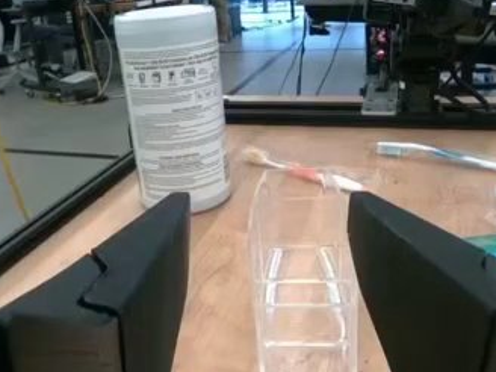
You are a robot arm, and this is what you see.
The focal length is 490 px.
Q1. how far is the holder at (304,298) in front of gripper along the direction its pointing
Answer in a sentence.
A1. In the pointing direction, the distance still to close between the jaws and the holder at (304,298) is 21.2 centimetres.

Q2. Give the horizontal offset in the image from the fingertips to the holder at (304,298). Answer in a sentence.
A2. Lining my fingers up with the holder at (304,298) takes a sideways move of 5.3 centimetres right.

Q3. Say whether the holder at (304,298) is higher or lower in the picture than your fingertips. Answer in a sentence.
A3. The holder at (304,298) is lower in the picture.

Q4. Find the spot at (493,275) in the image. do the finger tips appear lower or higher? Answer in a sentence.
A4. In the image, the finger tips appear higher than the spot at (493,275).

